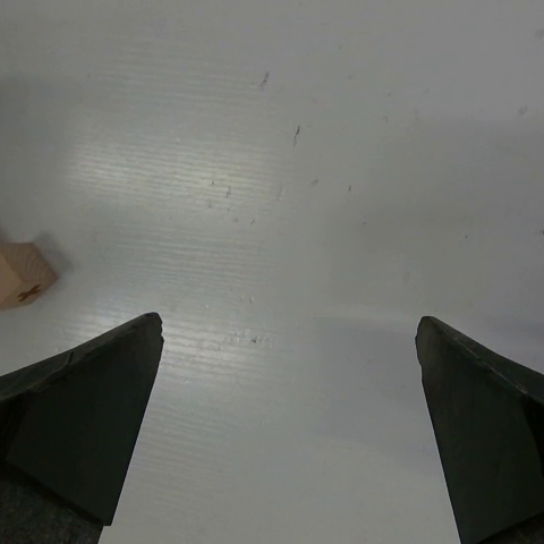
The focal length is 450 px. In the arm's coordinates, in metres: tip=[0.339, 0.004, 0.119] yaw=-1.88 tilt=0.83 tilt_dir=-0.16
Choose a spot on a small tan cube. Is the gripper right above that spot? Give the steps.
Small tan cube: pixel (11, 274)
Spot straight below the gripper: (327, 290)
Gap right in the picture: about -0.179 m
Gap up in the picture: about 0.010 m
Picture right, in the arm's axes = (cos(yaw), sin(yaw)) = (cos(-1.88), sin(-1.88)) = (-0.304, -0.953)
Picture up, in the arm's axes = (-sin(yaw), cos(yaw)) = (0.953, -0.304)
Move = gap right * picture right + gap up * picture up = -0.179 * (-0.304, -0.953) + 0.010 * (0.953, -0.304) = (0.064, 0.168) m
New position = tip + move = (0.339, 0.004) + (0.064, 0.168) = (0.403, 0.172) m
Distance to move = sqrt(0.064^2 + 0.168^2) = 0.180 m
Lined up (within 0.02 m)? 0.180 >= 0.02, so no
